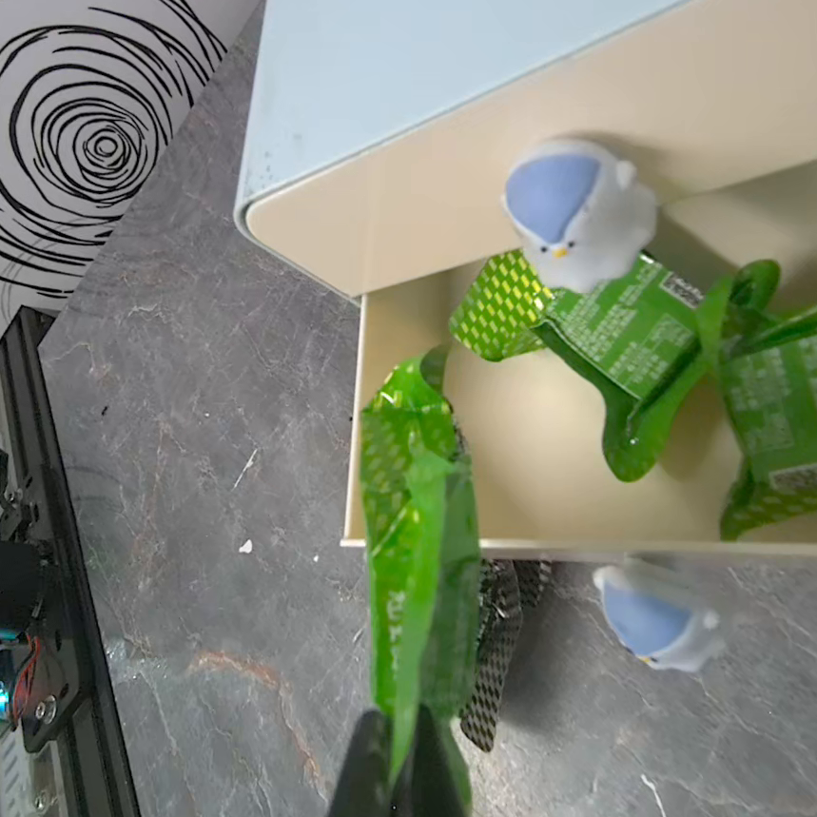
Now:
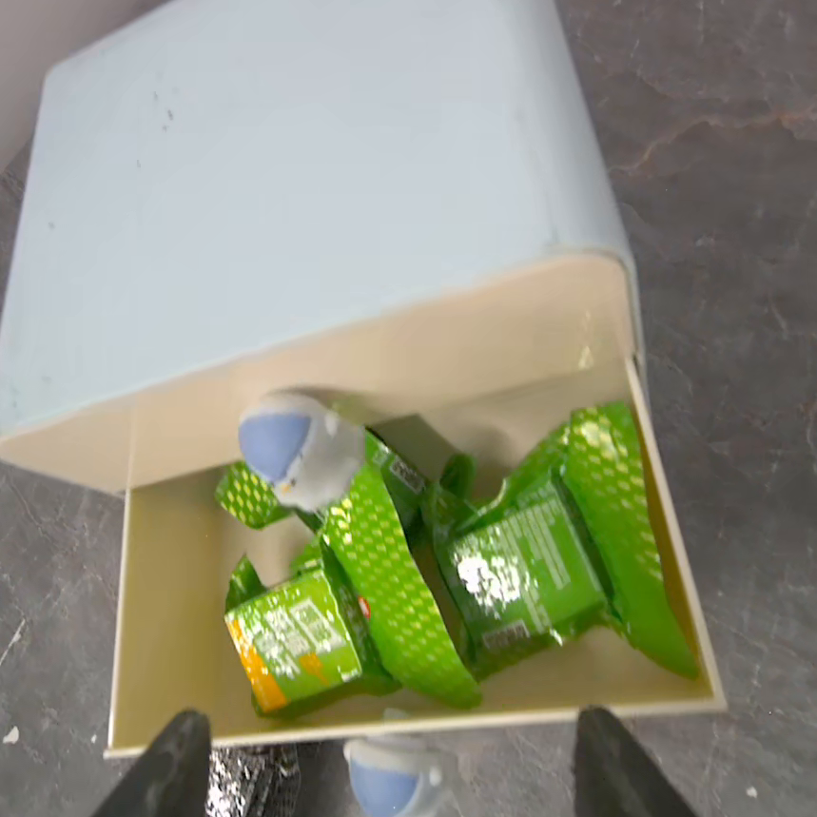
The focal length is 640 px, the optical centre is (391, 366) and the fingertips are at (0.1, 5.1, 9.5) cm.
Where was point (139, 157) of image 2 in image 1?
out of view
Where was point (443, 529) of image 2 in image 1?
[728, 344]
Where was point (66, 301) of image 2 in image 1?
[313, 56]
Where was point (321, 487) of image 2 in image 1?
[602, 258]
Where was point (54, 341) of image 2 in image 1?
[303, 97]
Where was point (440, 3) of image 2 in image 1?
out of view
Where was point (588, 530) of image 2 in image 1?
out of view
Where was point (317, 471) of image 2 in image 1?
[600, 234]
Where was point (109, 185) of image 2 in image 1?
out of view
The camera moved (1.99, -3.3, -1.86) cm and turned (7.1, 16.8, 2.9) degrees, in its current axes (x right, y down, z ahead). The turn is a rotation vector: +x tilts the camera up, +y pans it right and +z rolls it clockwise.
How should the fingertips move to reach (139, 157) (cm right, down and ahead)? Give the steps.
Same point in image 1: out of view, so can't triangulate
Depth by eye ≈ 18.3 cm
Right of the camera ≈ -7.2 cm
Down from the camera ≈ -5.6 cm
Offset = (right, down, depth) - fingertips = (-7.2, -5.6, 18.3) - (0.1, 5.1, 9.5) = (-7.3, -10.7, 8.8) cm
Would the fingertips close on that exact spot? no
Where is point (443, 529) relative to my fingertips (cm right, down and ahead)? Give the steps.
Same point in image 1: (728, 344)
Lens distortion: small, but non-square pixels can throw off triangulation
Depth by eye ≈ 20.0 cm
Right of the camera ≈ 1.6 cm
Down from the camera ≈ 4.8 cm
Offset = (right, down, depth) - fingertips = (1.6, 4.8, 20.0) - (0.1, 5.1, 9.5) = (1.5, -0.3, 10.5) cm
Would the fingertips close on that exact spot? no
